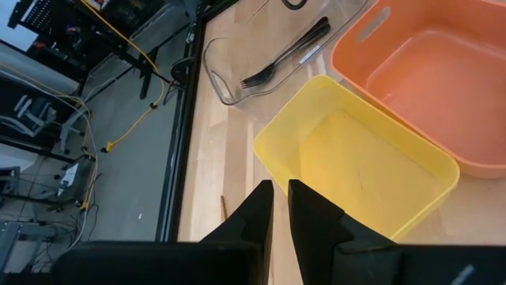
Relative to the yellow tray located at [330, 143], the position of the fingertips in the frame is lower.
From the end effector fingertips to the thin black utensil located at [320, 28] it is 38.6 centimeters.
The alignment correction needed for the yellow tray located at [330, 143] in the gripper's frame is 8.8 centimeters to the right and 5.8 centimeters down.
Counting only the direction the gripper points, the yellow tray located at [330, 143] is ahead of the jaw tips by 22.2 centimeters.
